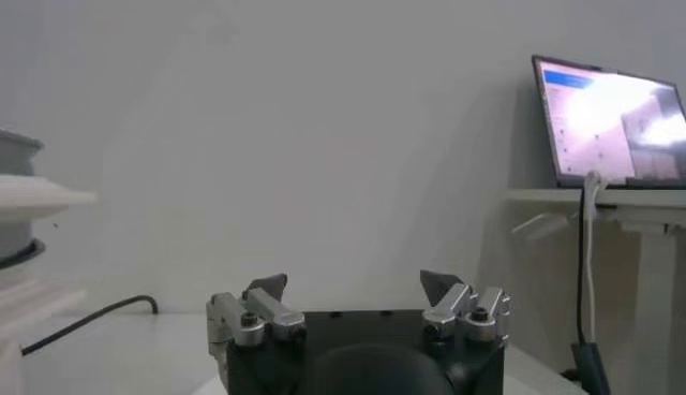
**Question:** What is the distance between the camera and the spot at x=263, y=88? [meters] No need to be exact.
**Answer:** 0.59

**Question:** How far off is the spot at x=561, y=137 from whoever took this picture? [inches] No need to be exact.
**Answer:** 26

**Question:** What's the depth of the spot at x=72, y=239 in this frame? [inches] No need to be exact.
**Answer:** 20

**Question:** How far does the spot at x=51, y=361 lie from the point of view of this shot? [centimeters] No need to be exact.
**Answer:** 39

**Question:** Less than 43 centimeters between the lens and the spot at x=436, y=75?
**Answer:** no

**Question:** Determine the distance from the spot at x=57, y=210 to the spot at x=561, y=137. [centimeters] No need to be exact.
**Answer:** 75

